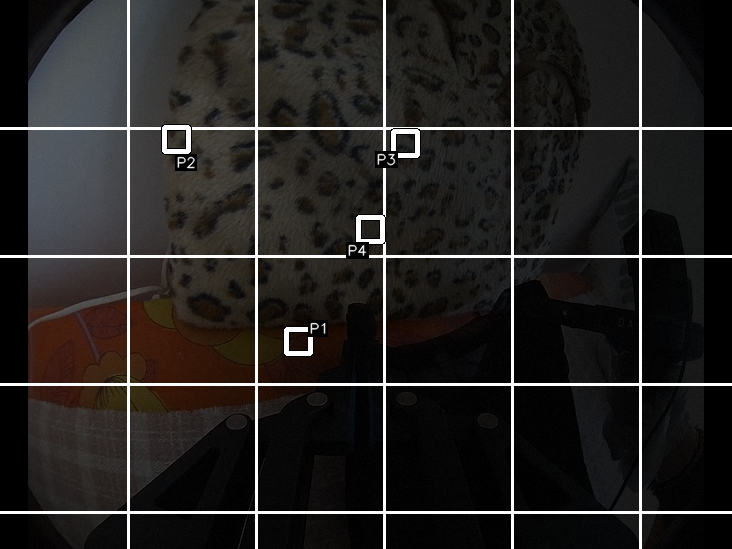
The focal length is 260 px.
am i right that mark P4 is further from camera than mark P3 yep
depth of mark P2 92 mm
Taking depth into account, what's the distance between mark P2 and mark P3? 129 mm
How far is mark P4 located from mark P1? 89 mm
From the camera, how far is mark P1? 172 mm
